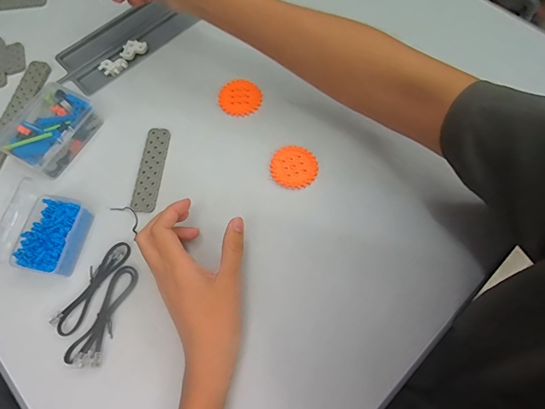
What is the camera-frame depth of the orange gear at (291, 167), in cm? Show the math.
Edges: (269, 167), (319, 167)
Physical size across the line of sight ≈ 5.4 cm
Apparent size = 319 - 269 = 50 px
Focal length ≈ 340 px
Depth = focal length × physical size / apparent size = 340 × 5.4 / 50 = 36.7 cm
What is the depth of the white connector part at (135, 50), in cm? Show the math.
Edges: (119, 55), (146, 42)
Physical size across the line of sight ≈ 3.9 cm
Apparent size = √((146 - 119)² + (55 - 42)²) = 30 px
Depth = focal length × physical size / apparent size = 340 × 3.9 / 30 = 44.2 cm
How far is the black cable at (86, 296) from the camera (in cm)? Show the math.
Edges: (129, 246), (57, 333)
Physical size across the line of sight ≈ 10.8 cm
Apparent size = √((129 - 57)² + (333 - 246)²) = 113 px
Depth = focal length × physical size / apparent size = 340 × 10.8 / 113 = 32.5 cm
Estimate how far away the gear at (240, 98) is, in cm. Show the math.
Edges: (217, 98), (263, 98)
Physical size across the line of sight ≈ 5.4 cm
Apparent size = 263 - 217 = 46 px
Depth = focal length × physical size / apparent size = 340 × 5.4 / 46 = 39.9 cm
